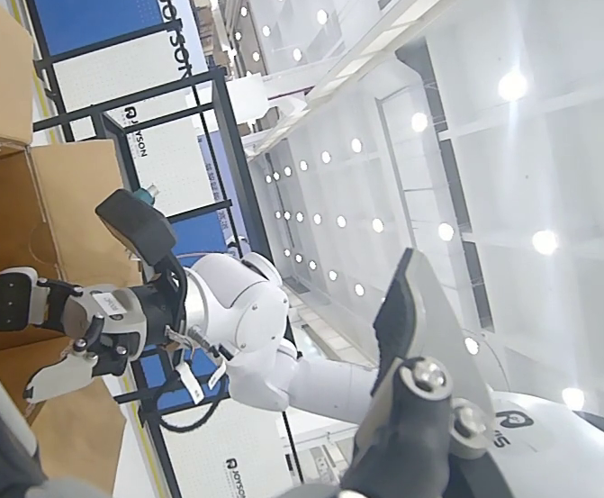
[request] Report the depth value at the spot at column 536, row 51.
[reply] ~4728 mm.
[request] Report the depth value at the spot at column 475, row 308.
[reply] ~6056 mm.
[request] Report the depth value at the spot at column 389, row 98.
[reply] ~6102 mm.
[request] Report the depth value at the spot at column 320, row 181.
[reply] ~7116 mm.
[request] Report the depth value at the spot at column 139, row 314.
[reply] ~350 mm.
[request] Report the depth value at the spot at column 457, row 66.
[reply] ~5353 mm.
